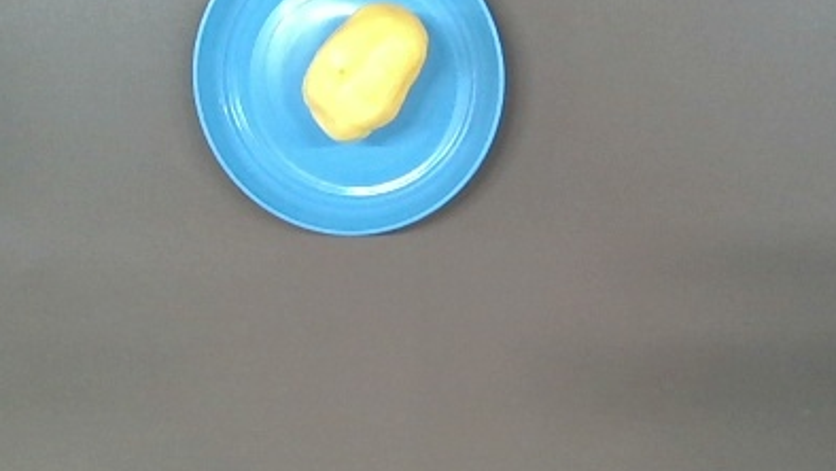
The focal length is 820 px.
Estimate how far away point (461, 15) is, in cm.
52.1
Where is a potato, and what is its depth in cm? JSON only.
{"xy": [368, 73], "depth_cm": 49.1}
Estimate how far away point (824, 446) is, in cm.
58.1
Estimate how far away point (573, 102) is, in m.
0.543
